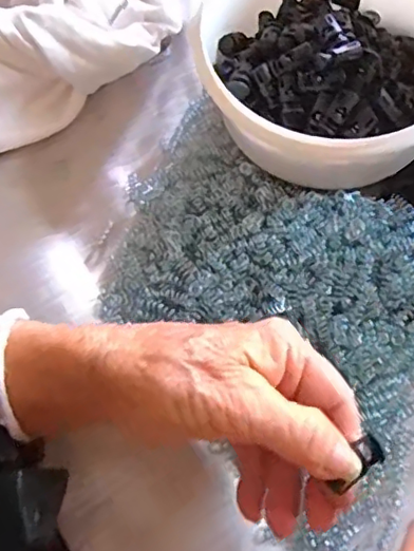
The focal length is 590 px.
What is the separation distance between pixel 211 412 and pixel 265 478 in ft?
0.232

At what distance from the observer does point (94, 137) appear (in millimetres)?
400

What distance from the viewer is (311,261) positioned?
1.107 feet

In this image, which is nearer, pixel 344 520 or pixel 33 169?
pixel 344 520

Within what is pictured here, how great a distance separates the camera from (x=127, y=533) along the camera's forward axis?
31.9cm

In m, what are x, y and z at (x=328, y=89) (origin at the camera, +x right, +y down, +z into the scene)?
(0.072, -0.110, 0.331)

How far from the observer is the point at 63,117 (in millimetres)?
392

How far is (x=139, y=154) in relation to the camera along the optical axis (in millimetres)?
393

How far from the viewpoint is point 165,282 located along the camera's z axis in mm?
351

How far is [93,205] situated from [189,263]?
0.257 feet

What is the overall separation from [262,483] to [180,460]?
0.049 metres

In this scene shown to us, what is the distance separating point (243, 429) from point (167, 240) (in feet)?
0.475

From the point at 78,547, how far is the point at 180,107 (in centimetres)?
26.6

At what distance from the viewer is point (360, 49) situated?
1.048ft

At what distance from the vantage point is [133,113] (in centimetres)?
41.0

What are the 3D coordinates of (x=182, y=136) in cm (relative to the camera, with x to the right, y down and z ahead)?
(-1.6, -9.5, 39.4)

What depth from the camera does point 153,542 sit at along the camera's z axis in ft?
1.041

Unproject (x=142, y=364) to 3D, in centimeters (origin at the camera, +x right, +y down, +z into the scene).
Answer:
(-2.6, 3.5, 25.4)

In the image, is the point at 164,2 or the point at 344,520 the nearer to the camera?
the point at 344,520

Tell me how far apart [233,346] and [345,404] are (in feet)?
0.195
